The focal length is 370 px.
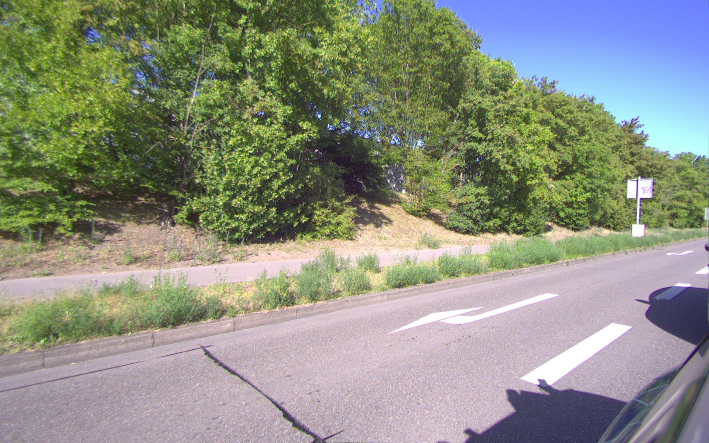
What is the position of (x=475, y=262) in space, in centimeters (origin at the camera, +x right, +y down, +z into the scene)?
(314, 109, 918)

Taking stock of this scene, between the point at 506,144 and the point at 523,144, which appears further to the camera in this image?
the point at 523,144

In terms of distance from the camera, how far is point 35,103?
25.8 ft

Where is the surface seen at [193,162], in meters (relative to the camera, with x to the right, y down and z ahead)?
(-4.63, -1.56, 10.86)

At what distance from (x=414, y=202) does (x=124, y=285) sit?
14999 mm

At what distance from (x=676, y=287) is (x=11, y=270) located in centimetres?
1390

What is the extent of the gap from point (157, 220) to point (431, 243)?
9787mm

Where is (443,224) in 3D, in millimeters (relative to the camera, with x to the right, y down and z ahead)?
(4747, 347, 18551)

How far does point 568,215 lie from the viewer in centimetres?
2784

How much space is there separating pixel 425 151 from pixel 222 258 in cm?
1648

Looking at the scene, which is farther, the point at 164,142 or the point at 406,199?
the point at 406,199

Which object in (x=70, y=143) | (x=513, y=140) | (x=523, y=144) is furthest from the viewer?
(x=523, y=144)

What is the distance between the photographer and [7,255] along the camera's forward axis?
7296mm

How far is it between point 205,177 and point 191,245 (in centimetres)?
214

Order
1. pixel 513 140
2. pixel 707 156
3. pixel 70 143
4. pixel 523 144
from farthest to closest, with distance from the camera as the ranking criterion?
pixel 707 156
pixel 523 144
pixel 513 140
pixel 70 143

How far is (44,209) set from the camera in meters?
8.23

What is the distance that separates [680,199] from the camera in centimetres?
5505

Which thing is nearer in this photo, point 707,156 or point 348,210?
point 348,210

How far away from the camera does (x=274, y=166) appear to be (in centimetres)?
1055

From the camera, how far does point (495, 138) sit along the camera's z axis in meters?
17.0

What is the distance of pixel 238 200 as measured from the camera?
977cm

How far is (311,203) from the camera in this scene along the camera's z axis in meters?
12.5

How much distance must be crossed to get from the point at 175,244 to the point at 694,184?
7647cm
